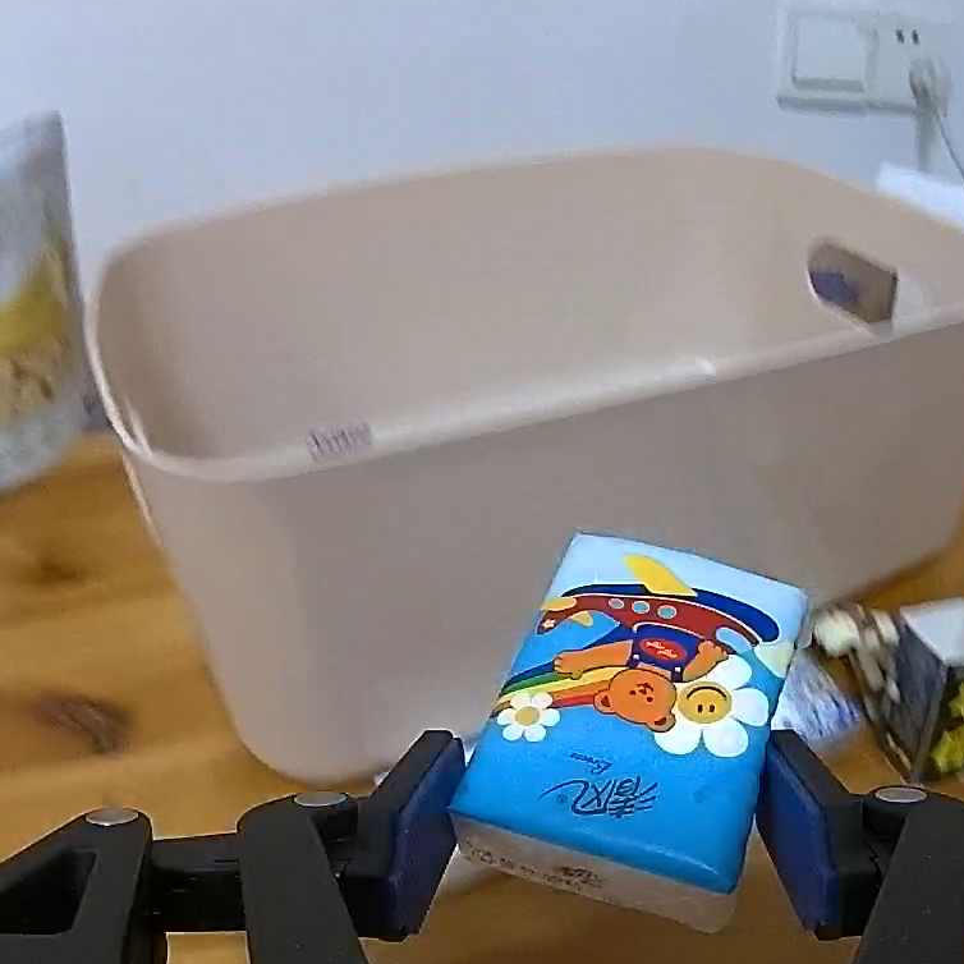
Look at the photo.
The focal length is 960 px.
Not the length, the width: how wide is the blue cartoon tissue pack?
41 mm
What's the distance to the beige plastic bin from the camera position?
400 mm
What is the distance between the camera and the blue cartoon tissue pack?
136 mm
